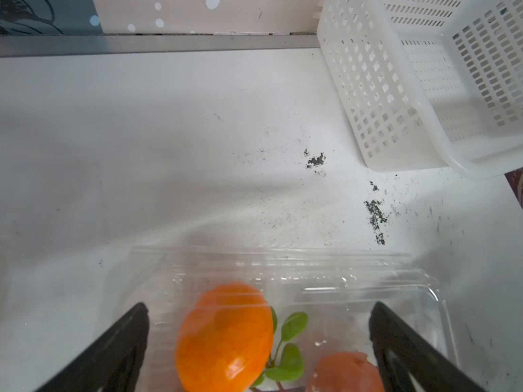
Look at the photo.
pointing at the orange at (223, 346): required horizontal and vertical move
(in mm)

To aim the arm at the orange at (223, 346), jog it 19 mm to the left and 44 mm down.

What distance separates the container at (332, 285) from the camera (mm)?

From the viewpoint of this photo, the container at (332, 285) is 220 mm away.

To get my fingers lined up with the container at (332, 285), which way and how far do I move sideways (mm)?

Lining my fingers up with the container at (332, 285) takes a sideways move of 72 mm to the right.

